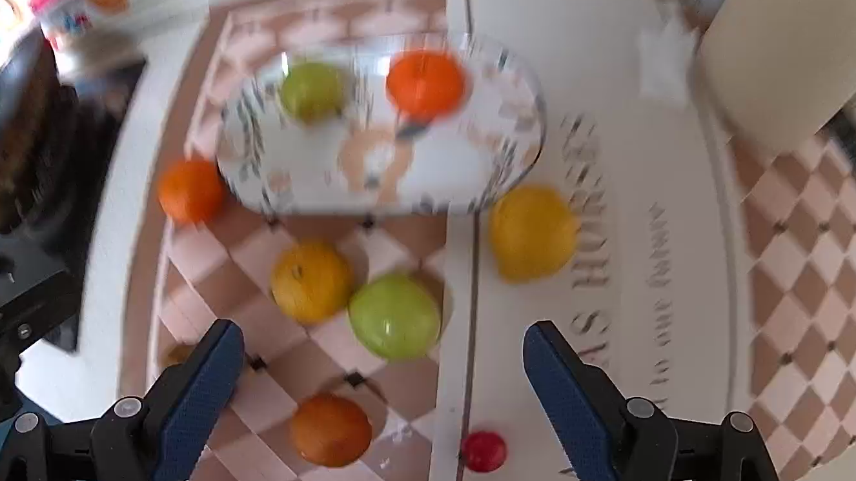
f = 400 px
### the green apple at (x=393, y=315) broader than 4 centimetres
(yes/no)
yes

### Determine the distance from the green apple at (x=393, y=315) to the plate at (x=365, y=161). In cm, please. A rough figure will do. Don't use digits.
thirteen centimetres

### camera to the orange fruit at (x=328, y=429) distance pls
In cm, please. A rough figure will do. Don't use digits.
twenty-three centimetres

### Taking depth into account, what's the distance between the lemon at (x=533, y=231) and the orange fruit at (x=328, y=429)? In cm, please. A rough figure will do. Don't use digits.
eighteen centimetres

### Can you see whether the plate at (x=365, y=161) or the green apple at (x=393, y=315) is farther from the camera?
the plate

